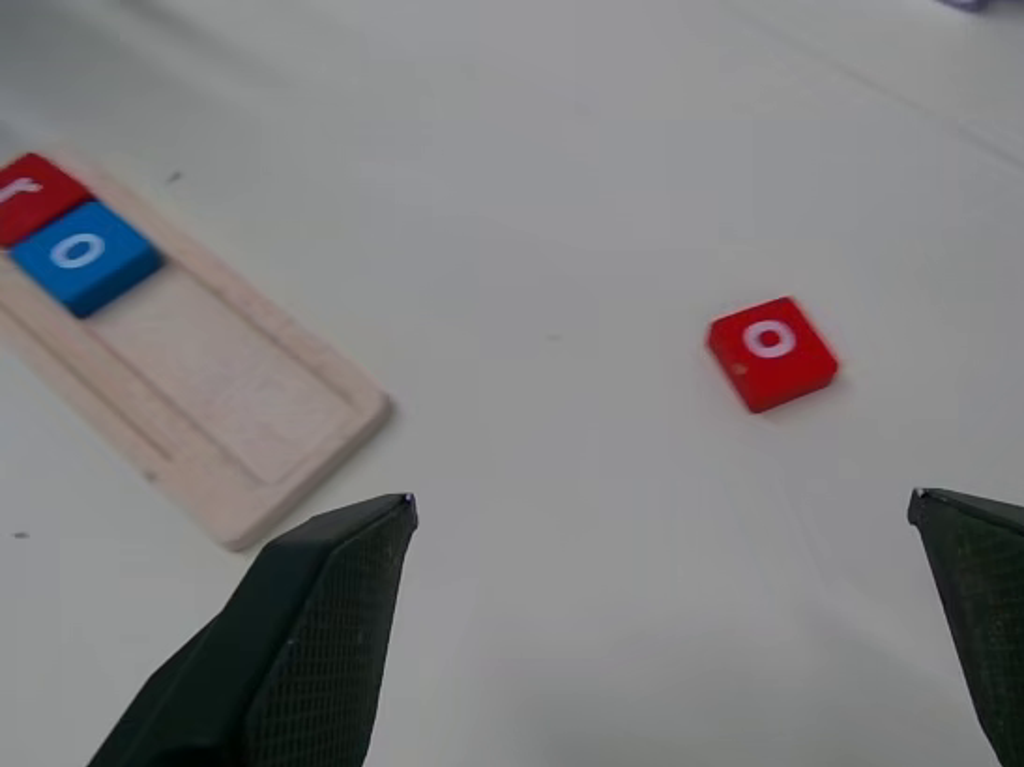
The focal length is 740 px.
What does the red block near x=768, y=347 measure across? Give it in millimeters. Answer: 32 mm
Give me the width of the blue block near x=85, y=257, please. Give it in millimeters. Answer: 33 mm
